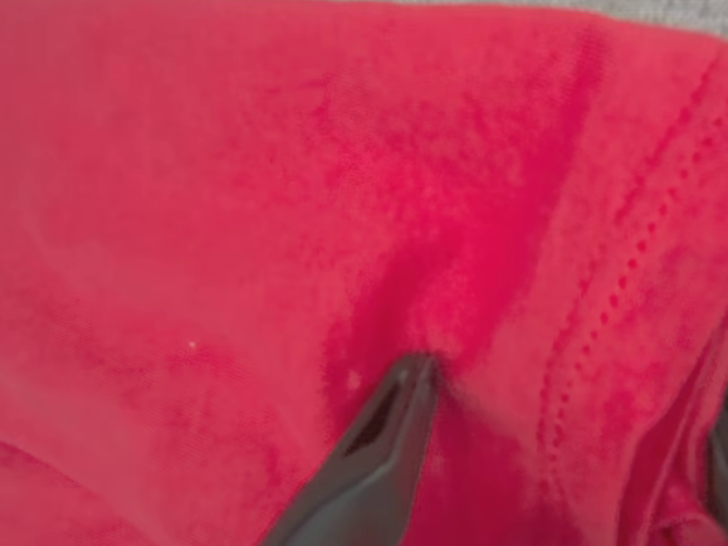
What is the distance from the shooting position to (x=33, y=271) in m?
0.180

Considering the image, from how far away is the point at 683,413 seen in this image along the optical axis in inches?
3.19

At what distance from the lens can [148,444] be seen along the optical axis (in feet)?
0.492

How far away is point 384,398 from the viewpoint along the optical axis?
0.320 feet

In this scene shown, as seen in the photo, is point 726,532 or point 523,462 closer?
point 726,532

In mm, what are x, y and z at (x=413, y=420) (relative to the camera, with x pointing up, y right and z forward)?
(-22, 7, 93)

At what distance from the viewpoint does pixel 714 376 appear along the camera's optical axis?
0.260ft

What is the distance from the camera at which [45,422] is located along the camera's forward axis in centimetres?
17.9

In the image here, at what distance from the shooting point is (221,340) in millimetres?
144

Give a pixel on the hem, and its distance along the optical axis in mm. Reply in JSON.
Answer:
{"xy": [625, 278], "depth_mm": 85}

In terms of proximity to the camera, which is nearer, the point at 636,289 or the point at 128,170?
the point at 636,289

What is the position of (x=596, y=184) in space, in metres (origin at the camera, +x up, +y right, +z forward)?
(0.013, 0.034, 0.087)

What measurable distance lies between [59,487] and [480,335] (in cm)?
14.1

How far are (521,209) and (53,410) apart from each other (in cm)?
13.6

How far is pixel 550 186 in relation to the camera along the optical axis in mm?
93

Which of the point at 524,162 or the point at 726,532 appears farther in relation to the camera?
the point at 524,162

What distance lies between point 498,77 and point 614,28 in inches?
0.75
